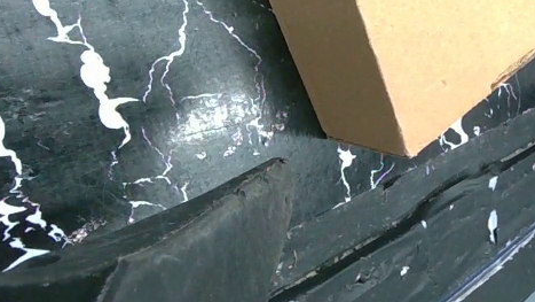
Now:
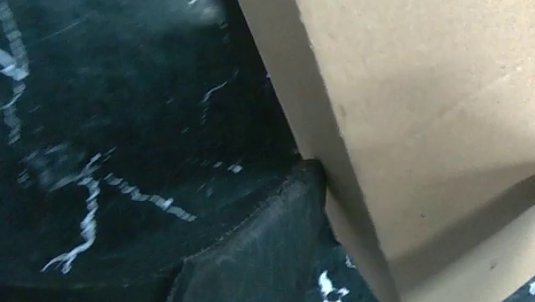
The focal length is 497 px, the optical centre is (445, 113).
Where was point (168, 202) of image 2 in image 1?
[231, 29]
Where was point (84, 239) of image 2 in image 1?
[179, 45]
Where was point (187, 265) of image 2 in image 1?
on the gripper
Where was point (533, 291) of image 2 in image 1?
[492, 186]
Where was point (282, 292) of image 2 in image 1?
on the gripper
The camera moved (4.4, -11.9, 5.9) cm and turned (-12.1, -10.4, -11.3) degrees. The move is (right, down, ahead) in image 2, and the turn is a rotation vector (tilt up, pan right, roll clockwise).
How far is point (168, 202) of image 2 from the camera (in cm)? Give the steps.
Match in image 1: (231, 29)
Lens distortion: small
Without the rotation = (231, 29) rotated by (12.1, 10.4, 11.3) degrees = (351, -109)
Shift in y = -109 − 202 = -311 px
Pixels from centre = -109 − 113 = -222 px
Depth = (focal length × move down − pixels from centre × move ahead) / shift = (497 × (-11.9) − (-222) × 5.9) / (-311) = (-5914.3 − (-1309.8)) / (-311) = -4604.5 / (-311) = 14.8 cm
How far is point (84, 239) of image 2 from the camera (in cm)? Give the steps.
Match in image 1: (179, 45)
Lens distortion: too large to triangulate
Depth ≈ 13.7 cm
